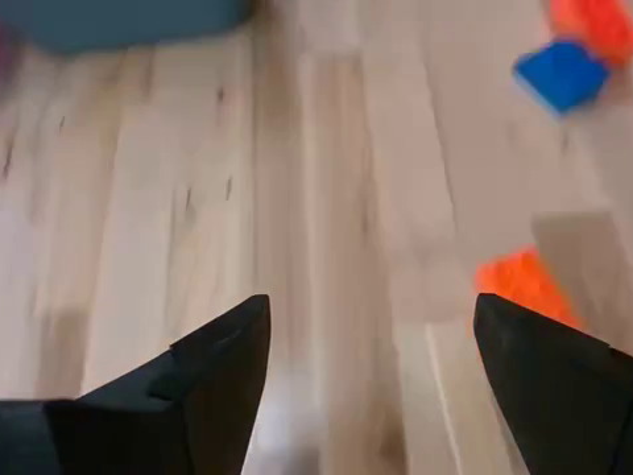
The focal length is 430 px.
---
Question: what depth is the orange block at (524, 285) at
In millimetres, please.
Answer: 215 mm

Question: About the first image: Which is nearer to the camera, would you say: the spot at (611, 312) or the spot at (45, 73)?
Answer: the spot at (611, 312)

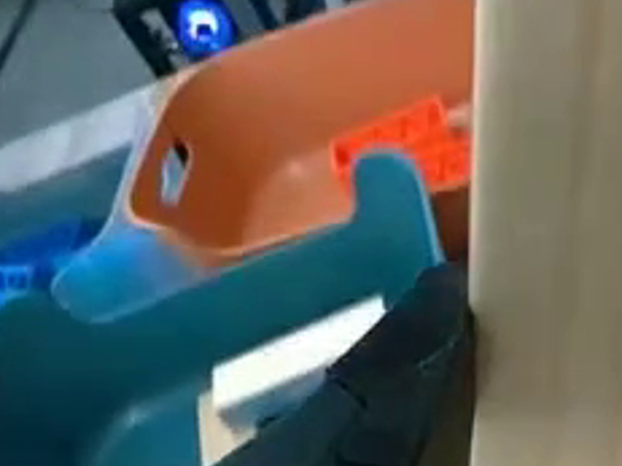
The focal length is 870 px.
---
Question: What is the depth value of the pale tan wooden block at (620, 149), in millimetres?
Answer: 69 mm

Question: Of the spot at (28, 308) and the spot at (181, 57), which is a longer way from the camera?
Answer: the spot at (181, 57)

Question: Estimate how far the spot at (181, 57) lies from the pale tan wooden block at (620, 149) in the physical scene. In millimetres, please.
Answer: 2283 mm

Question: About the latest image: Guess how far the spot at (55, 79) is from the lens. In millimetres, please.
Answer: 3372 mm

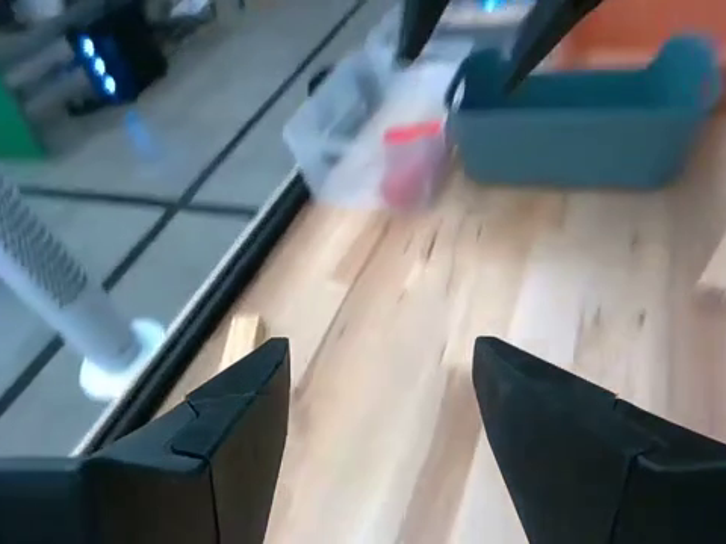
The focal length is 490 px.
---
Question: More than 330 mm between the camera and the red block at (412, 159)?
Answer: yes

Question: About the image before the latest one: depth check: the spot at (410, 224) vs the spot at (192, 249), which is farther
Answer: the spot at (192, 249)

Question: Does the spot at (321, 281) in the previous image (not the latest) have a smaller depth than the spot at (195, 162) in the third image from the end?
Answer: no

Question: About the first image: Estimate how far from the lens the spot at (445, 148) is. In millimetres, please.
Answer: 273 mm

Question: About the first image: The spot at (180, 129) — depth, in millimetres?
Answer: 302 mm

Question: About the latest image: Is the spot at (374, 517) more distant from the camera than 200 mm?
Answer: yes

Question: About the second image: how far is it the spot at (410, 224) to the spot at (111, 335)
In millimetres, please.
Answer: 146 mm

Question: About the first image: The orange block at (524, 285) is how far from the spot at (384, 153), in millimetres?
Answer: 118 mm

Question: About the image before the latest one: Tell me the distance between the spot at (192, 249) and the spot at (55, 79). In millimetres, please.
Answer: 3130 mm

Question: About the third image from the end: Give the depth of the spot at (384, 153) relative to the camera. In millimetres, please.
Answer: 276 mm

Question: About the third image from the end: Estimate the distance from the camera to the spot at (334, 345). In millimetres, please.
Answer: 234 mm

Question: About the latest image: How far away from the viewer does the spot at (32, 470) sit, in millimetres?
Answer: 34 mm

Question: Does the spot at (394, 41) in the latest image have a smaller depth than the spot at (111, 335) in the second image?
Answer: no

